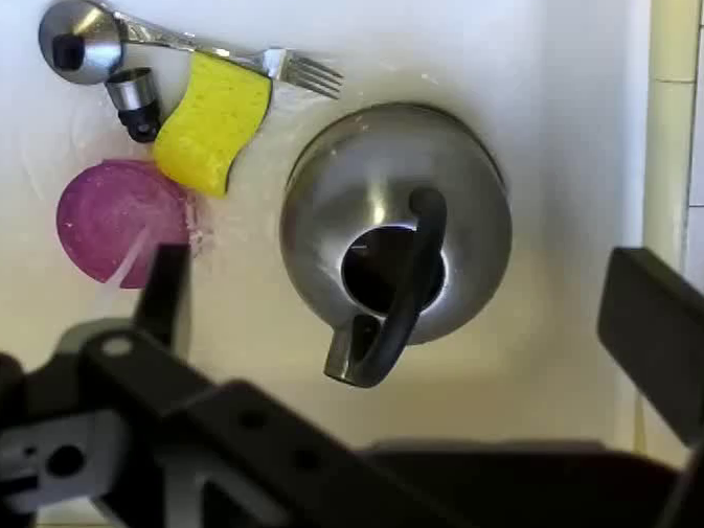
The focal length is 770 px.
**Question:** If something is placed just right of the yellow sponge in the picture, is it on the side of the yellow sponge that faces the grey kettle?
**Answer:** Yes

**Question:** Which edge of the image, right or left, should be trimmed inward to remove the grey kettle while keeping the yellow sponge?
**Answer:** Right

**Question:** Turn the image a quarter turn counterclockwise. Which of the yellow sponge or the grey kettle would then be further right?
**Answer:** The grey kettle

